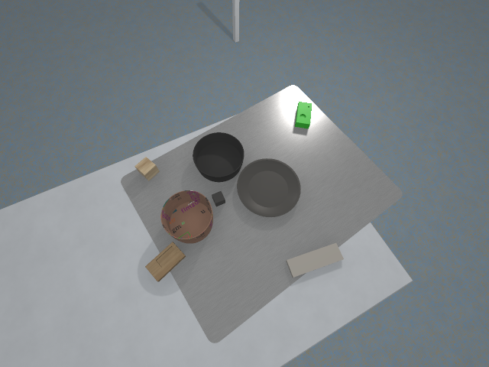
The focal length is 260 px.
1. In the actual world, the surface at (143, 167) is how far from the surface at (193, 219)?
Approximately 0.161 m.
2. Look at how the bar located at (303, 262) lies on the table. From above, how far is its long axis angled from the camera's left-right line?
Approximately 18 deg.
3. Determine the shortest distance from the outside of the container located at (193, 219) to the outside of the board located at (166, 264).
Approximately 0.008 m.
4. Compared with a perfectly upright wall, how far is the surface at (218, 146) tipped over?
Approximately 89 deg.
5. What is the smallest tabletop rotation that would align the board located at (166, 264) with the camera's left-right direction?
Approximately 45 deg.
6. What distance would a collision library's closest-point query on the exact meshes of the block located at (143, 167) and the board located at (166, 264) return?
Approximately 0.157 m.
